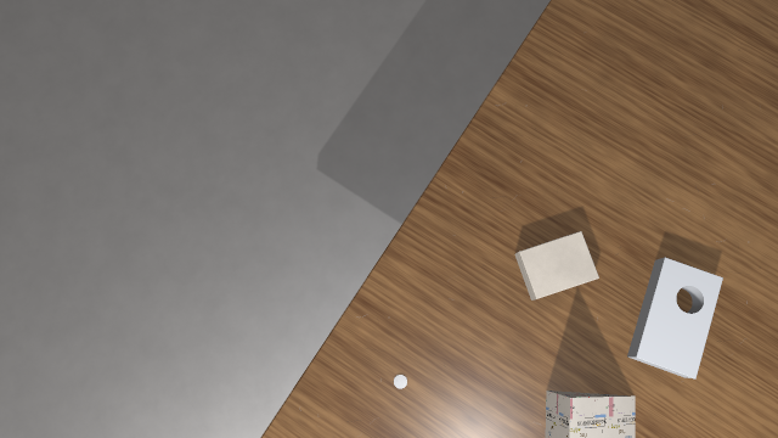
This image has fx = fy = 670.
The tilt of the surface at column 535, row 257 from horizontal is 0°.
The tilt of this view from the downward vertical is 10°.
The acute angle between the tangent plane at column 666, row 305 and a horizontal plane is 0°.
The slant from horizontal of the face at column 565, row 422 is 87°.
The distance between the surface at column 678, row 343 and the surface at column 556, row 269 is 7 inches.
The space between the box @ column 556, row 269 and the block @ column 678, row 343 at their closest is 3 inches.
